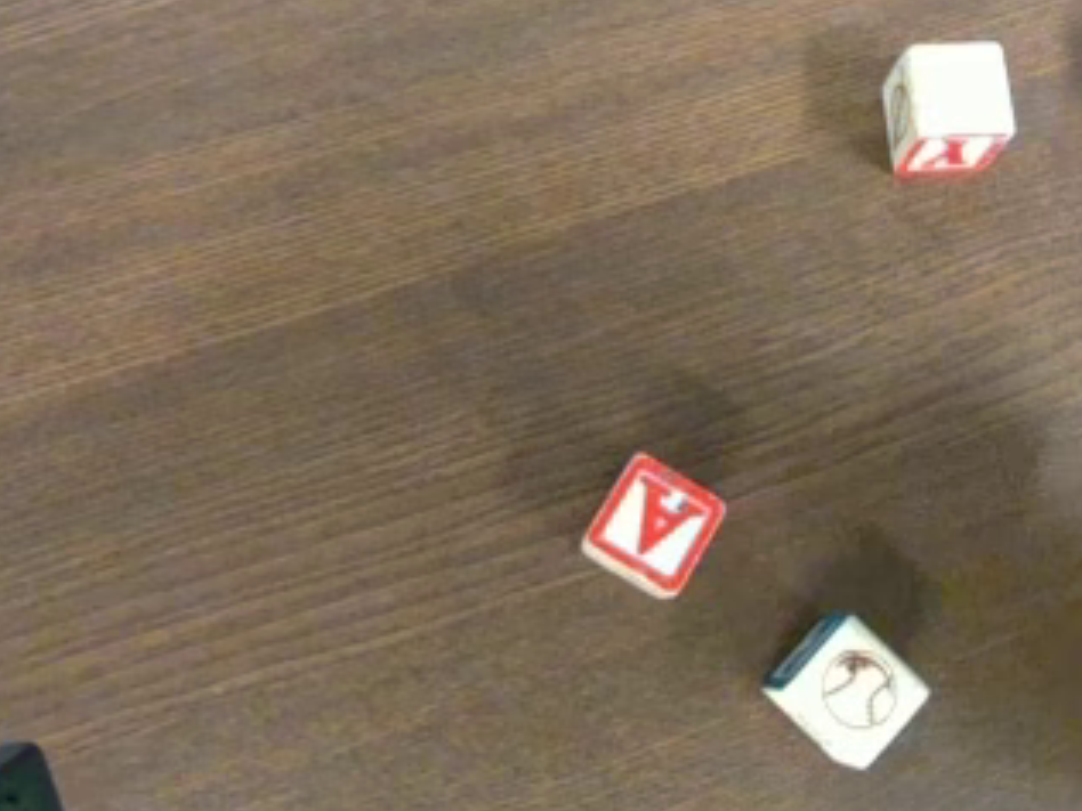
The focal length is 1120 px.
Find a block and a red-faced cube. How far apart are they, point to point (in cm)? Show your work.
Block: pixel (844, 689), depth ≈ 30.3 cm
Red-faced cube: pixel (655, 525), depth ≈ 31.0 cm
Offset across the image ≈ 6.8 cm
Depth offset = 31.0 − 30.3 = 0.7 cm
Total distance = √(offset across the image² + depth offset²) = √(6.8² + 0.7²) = 6.8 cm
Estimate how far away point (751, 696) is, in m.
0.330
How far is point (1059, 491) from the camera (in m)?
0.350
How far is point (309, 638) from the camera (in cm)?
32.6
